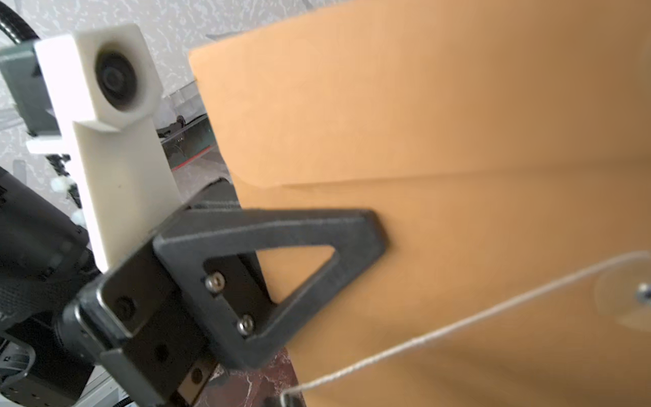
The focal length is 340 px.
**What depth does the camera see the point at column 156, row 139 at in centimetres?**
About 14.3 cm.

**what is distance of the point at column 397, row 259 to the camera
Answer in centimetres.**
Estimated at 11.7 cm.

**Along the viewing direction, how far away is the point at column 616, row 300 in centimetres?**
Roughly 10.0 cm.

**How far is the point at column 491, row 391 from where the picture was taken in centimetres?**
It's about 13.1 cm away.

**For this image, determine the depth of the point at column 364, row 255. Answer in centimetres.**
Somewhere near 11.3 cm.

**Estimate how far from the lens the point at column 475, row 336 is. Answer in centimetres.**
Approximately 12.2 cm.

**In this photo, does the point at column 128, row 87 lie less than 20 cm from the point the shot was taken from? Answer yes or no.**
yes

